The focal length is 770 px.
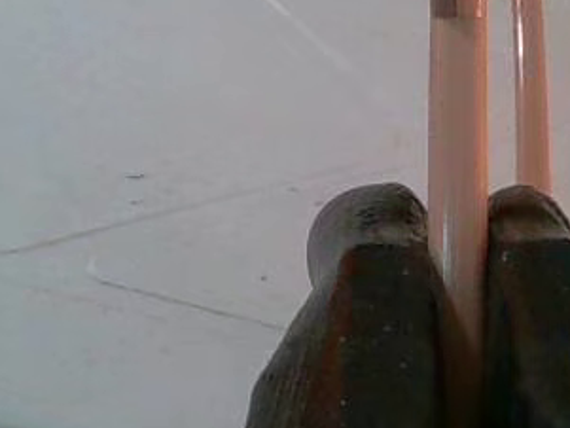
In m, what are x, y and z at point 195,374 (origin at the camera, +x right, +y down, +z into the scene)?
(-0.016, 0.029, 0.140)

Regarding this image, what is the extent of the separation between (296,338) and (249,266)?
0.085m

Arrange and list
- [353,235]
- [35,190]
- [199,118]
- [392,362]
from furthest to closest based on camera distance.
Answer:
[199,118] → [35,190] → [353,235] → [392,362]

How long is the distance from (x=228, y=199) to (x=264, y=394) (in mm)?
102

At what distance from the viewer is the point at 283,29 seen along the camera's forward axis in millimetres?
222

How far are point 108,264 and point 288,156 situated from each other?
0.171ft

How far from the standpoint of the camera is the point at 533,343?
63mm

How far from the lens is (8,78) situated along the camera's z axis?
0.611ft

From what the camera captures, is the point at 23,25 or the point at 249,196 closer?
the point at 249,196

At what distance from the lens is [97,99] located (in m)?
0.187

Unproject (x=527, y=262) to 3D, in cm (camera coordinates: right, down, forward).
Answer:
(2.3, 0.5, 7.2)

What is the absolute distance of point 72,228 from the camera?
0.159m

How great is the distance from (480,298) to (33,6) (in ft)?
0.551

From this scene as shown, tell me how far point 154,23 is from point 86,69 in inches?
1.11

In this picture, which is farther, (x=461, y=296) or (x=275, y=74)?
(x=275, y=74)

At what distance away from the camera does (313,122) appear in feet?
0.640

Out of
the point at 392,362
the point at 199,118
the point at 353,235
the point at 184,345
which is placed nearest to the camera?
the point at 392,362

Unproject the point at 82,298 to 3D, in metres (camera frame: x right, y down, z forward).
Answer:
(-0.037, 0.016, 0.147)

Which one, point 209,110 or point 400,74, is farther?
point 400,74

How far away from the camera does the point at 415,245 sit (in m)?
0.080

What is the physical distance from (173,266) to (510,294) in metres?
0.097

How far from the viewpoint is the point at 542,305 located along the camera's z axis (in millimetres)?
66

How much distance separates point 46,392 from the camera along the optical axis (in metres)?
0.133
